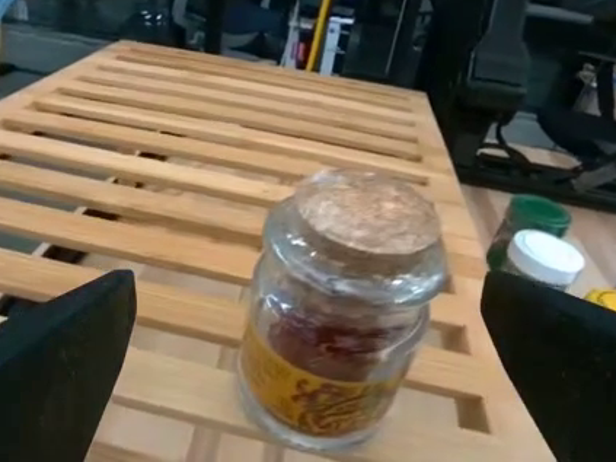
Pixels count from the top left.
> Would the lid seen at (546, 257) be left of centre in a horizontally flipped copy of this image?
yes
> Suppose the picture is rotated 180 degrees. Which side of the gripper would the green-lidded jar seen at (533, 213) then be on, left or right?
left
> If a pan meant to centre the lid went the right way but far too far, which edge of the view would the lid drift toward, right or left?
left
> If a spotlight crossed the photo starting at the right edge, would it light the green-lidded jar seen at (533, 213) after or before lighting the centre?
before
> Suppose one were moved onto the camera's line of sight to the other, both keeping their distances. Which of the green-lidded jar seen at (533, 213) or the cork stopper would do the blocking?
the cork stopper
